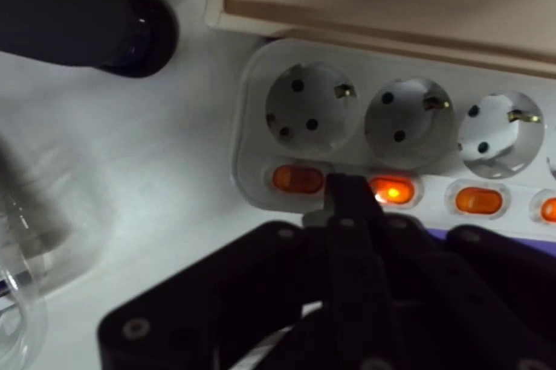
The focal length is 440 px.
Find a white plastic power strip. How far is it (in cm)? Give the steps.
Position in the image: (549, 156)
Edge pixels: (439, 228), (458, 65)
Apparent size = sqrt((458 - 439)^2 + (228 - 65)^2) = 164 px
Physical size ≈ 7.3 cm
Depth = focal length * physical size / apparent size = 440 * 7.3 / 164 = 19.6 cm
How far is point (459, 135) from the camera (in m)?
0.208
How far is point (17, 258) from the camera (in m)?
0.198
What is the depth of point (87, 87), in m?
0.213
